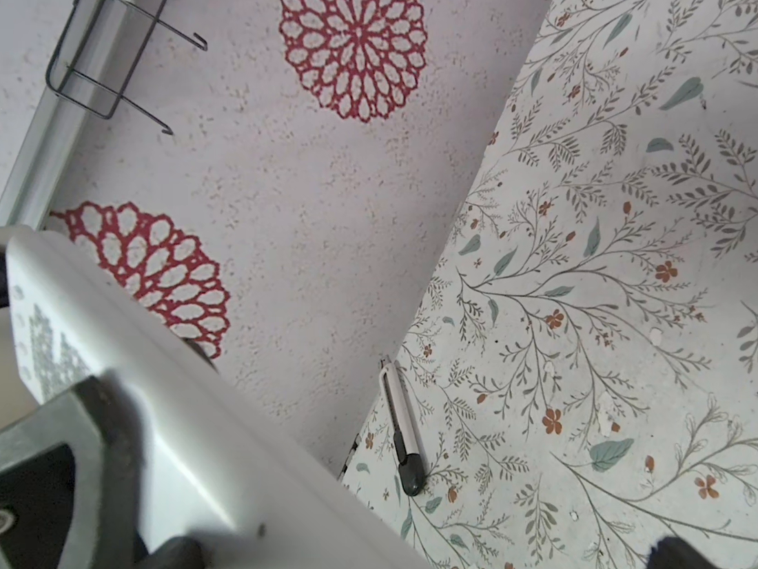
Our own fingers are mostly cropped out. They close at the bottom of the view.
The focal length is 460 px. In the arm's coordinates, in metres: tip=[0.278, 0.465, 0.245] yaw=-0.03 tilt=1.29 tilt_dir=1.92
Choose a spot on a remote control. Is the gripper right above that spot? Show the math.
Remote control: at (215, 443)
Where the gripper would land: (423, 563)
Offset right in the picture: about -0.013 m
Offset up in the picture: about 0.018 m
Picture right, in the arm's axes = (cos(yaw), sin(yaw)) = (cos(-0.03), sin(-0.03)) = (1.000, -0.030)
Picture up, in the arm's axes = (-sin(yaw), cos(yaw)) = (0.030, 1.000)
Move = offset right * picture right + offset up * picture up = -0.013 * (1.000, -0.030) + 0.018 * (0.030, 1.000) = (-0.012, 0.018) m
Goal = tip + move = (0.278, 0.465) + (-0.012, 0.018) = (0.266, 0.483) m
Distance to move = sqrt((-0.012)^2 + 0.018^2) = 0.022 m
Lined up (within 0.02 m)? 0.022 >= 0.02, so no
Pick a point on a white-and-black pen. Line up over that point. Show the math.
White-and-black pen: at (401, 427)
Where the gripper would land: (423, 563)
Offset right in the picture: about -0.283 m
Offset up in the picture: about 0.166 m
Picture right, in the arm's axes = (cos(yaw), sin(yaw)) = (cos(-0.03), sin(-0.03)) = (1.000, -0.030)
Picture up, in the arm's axes = (-sin(yaw), cos(yaw)) = (0.030, 1.000)
Move = offset right * picture right + offset up * picture up = -0.283 * (1.000, -0.030) + 0.166 * (0.030, 1.000) = (-0.278, 0.174) m
Goal = tip + move = (0.278, 0.465) + (-0.278, 0.174) = (0.000, 0.639) m
Distance to move = sqrt((-0.278)^2 + 0.174^2) = 0.328 m
Lined up before the move (within 0.02 m)? 0.328 >= 0.02, so no
